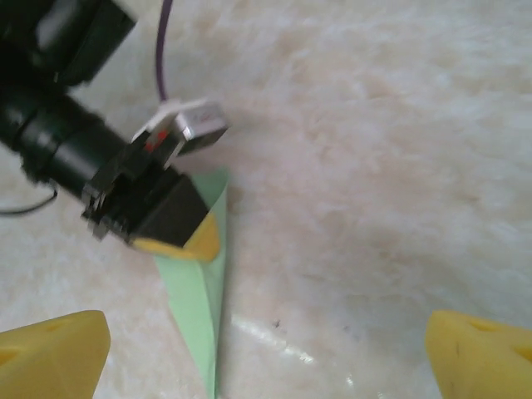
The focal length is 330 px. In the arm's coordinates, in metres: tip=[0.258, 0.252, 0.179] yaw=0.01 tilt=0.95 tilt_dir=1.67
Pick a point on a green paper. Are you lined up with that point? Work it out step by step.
Green paper: at (193, 282)
Spot straight below the gripper: (296, 359)
Gap right in the image ≈ -0.085 m
Gap up in the image ≈ 0.061 m
Image right, in the arm's axes = (cos(yaw), sin(yaw)) = (cos(0.01), sin(0.01)) = (1.000, 0.010)
Image up, in the arm's axes = (-sin(yaw), cos(yaw)) = (-0.010, 1.000)
Move = gap right × image right + gap up × image up = -0.085 × (1.000, 0.010) + 0.061 × (-0.010, 1.000) = (-0.086, 0.060) m
Target = tip + move = (0.258, 0.252) + (-0.086, 0.060) = (0.172, 0.312) m
Length of the move = √((-0.086)² + 0.060²) = 0.105 m
Lined up (within 0.02 m)? 0.105 ≥ 0.02, so no
